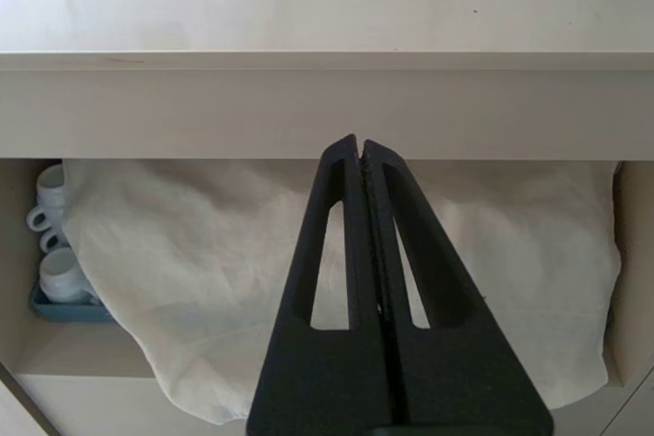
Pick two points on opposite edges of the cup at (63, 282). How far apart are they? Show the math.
Real size ≈ 7.7 cm
Opposite edges: (48, 253), (74, 302)
Size in pixels = √((74 - 48)² + (302 - 253)²) = 55 px
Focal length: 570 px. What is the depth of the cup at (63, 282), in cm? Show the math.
Distance from the camera = focal length × real size / size in pixels = 570 × 7.7 / 55 = 79.8 cm
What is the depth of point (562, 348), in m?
0.71
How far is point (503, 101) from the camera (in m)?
0.41
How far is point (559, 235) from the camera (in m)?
0.68
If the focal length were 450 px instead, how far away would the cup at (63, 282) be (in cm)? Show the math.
Distance from the camera = focal length × real size / size in pixels = 450 × 7.7 / 55 = 63.0 cm
